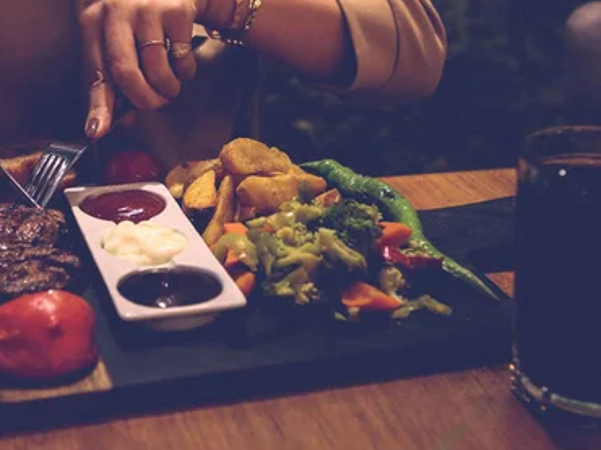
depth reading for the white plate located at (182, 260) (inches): 29.6
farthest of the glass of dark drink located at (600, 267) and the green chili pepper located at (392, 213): green chili pepper
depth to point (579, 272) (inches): 25.5
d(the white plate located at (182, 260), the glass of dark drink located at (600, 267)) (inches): 9.0
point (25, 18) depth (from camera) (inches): 40.0
